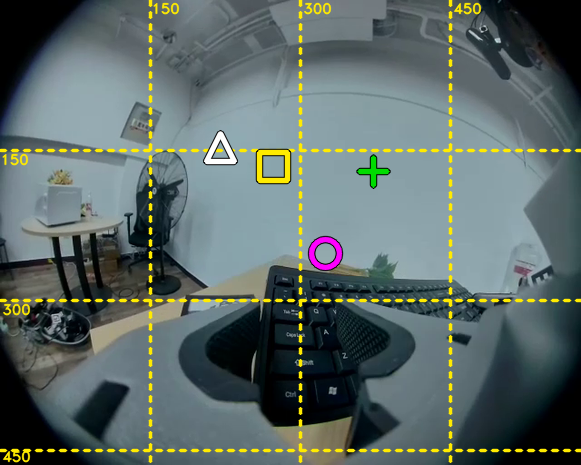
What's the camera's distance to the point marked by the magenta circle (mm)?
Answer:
Approximately 896 millimetres
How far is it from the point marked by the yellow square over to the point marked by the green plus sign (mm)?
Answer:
Approximately 717 millimetres
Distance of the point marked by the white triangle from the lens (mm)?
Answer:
Approximately 1223 millimetres
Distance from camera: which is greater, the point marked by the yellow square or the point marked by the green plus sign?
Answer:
The point marked by the yellow square
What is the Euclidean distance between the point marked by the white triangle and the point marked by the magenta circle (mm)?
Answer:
Approximately 1476 millimetres
